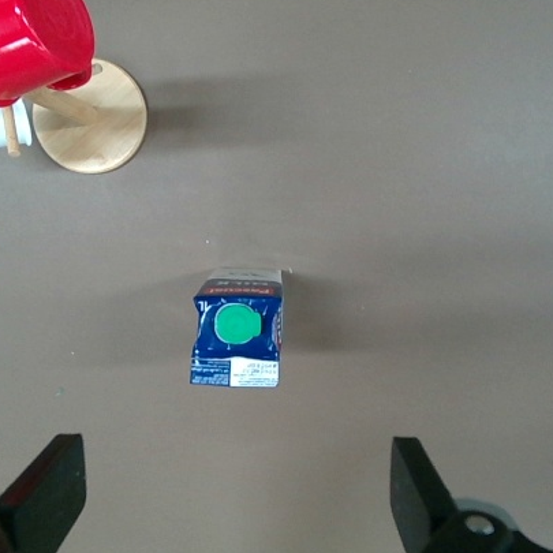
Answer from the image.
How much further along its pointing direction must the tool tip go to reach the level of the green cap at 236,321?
Around 0.26 meters.
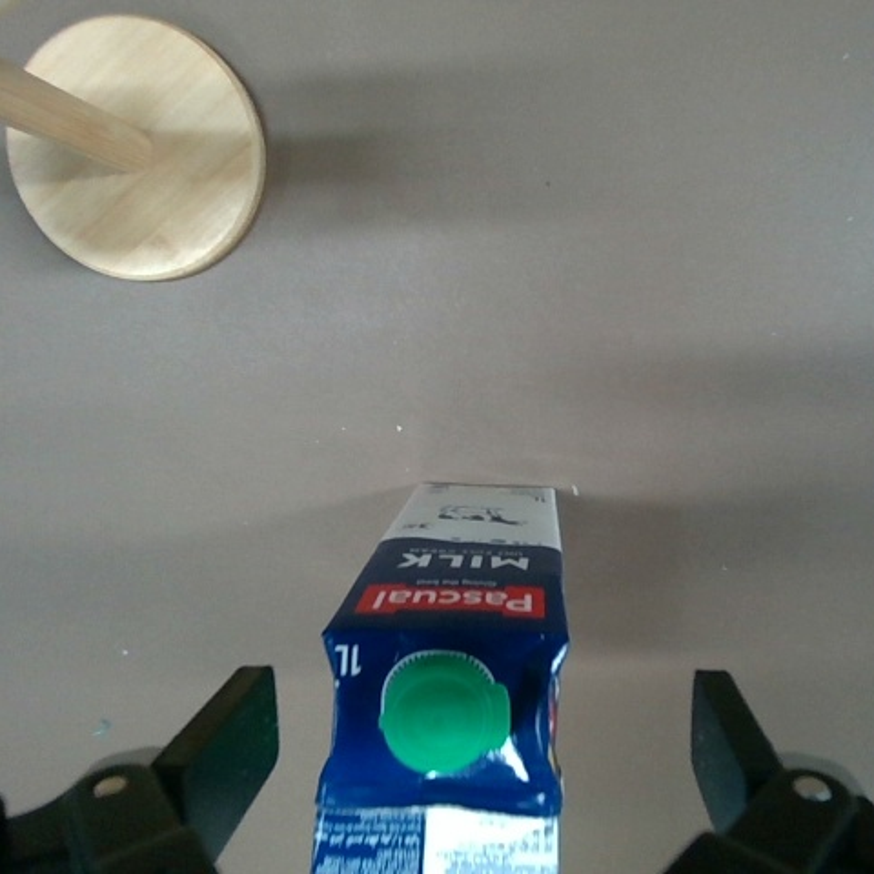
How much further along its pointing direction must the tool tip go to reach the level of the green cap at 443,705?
Around 0.03 meters.
